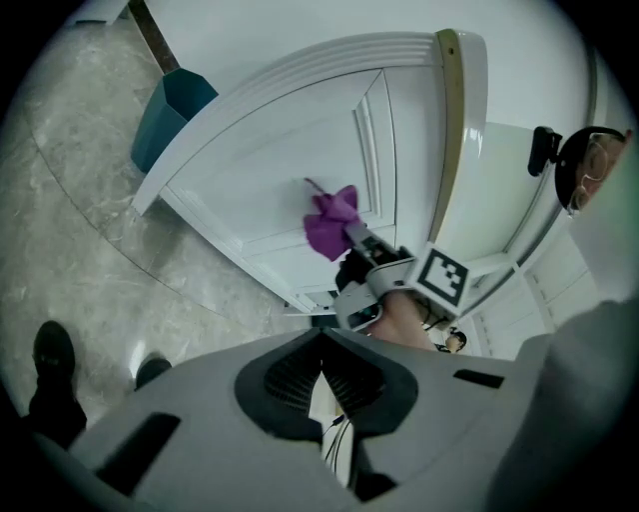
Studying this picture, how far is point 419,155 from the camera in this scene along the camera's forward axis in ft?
0.642

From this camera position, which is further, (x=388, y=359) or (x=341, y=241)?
(x=341, y=241)

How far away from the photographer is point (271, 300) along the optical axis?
0.852m

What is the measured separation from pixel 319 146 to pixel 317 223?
12.2 cm

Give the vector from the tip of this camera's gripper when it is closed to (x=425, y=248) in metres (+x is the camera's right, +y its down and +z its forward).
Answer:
(0.109, -0.060, 0.036)

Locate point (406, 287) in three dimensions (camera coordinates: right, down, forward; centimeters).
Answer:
(8.6, 3.3, 13.5)

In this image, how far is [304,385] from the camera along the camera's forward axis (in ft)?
0.265

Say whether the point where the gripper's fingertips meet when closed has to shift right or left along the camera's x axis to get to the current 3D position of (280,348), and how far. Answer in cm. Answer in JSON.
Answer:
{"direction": "left", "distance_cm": 3.0}

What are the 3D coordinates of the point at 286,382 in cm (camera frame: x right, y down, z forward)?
(-1.8, 6.9, 6.6)

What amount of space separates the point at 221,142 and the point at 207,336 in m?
0.604

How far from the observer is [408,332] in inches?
5.20

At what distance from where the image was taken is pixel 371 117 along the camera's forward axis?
163mm

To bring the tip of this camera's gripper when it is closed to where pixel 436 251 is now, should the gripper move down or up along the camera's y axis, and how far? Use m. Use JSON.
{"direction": "up", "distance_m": 0.056}

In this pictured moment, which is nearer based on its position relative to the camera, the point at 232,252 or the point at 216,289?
the point at 232,252

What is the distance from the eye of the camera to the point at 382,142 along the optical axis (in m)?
0.190

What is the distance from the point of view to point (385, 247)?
17.8 cm

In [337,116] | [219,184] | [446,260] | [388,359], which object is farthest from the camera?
[219,184]

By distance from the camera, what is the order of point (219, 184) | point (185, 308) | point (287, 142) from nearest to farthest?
point (287, 142), point (219, 184), point (185, 308)

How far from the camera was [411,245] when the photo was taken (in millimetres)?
374

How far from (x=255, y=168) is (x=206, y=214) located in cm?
18.8

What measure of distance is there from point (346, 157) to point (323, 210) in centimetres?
9.5

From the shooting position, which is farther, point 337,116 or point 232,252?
point 232,252

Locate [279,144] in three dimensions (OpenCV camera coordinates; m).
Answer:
(-0.063, -0.171, 0.200)

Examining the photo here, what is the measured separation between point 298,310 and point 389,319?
2.830 ft

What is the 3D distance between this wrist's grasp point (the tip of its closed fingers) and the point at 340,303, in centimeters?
6.2

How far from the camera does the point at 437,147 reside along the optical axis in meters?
0.178

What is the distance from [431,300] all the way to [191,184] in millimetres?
440
